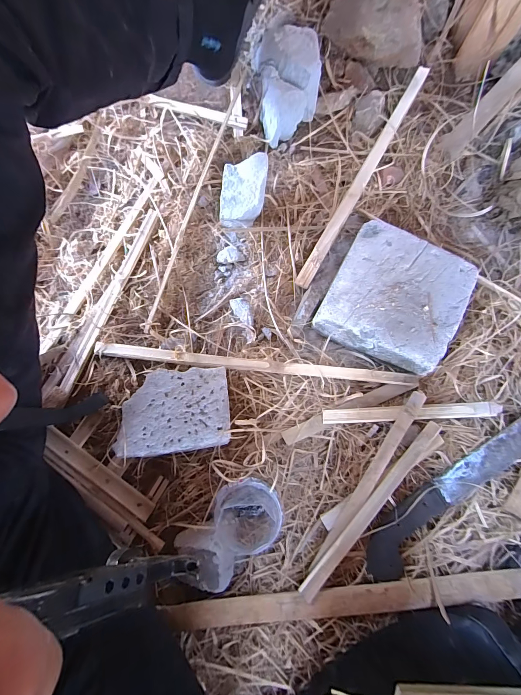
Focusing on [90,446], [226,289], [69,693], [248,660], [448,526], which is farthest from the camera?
[226,289]

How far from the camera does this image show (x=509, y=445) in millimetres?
447

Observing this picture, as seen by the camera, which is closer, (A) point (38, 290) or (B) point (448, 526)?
(B) point (448, 526)

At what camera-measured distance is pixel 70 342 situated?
1.615 ft

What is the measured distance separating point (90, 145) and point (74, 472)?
1.879 feet

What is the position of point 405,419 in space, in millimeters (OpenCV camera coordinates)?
(219, 109, 459)

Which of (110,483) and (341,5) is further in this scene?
(341,5)

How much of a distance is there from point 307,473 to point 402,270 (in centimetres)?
35.7

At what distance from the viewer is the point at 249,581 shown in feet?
1.433

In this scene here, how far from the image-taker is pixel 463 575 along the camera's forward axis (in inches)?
15.72

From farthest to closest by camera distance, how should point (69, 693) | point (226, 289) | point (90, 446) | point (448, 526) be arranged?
point (226, 289), point (90, 446), point (448, 526), point (69, 693)

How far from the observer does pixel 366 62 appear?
24.38 inches

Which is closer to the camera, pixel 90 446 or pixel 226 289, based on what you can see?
pixel 90 446

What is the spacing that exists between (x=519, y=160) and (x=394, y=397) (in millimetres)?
531

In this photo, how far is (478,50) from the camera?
620 mm

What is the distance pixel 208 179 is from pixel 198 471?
0.512 metres

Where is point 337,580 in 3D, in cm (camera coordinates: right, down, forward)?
(10.5, 31.8, 41.4)

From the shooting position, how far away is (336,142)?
60.9 centimetres

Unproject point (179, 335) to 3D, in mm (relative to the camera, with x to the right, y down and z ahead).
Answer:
(-140, -22, 525)

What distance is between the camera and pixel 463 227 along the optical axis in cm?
61.1

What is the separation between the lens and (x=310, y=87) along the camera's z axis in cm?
56.5

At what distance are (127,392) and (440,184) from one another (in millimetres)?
717

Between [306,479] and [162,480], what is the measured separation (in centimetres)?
22.2
